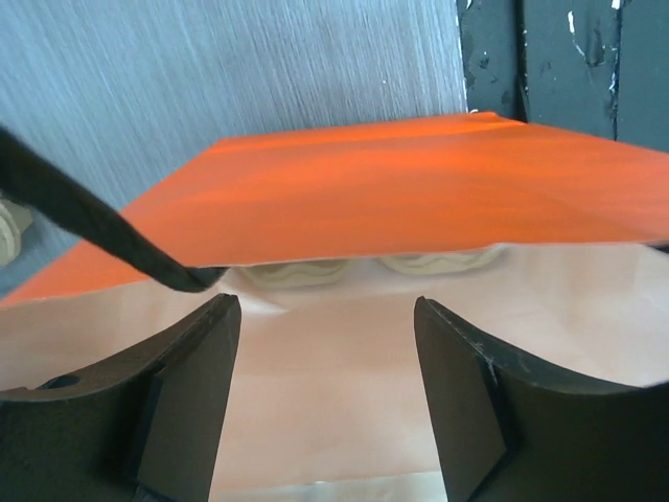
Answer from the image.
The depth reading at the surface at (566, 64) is 11.4 in.
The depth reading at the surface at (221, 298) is 5.3 in.
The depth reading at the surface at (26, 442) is 1.9 in.
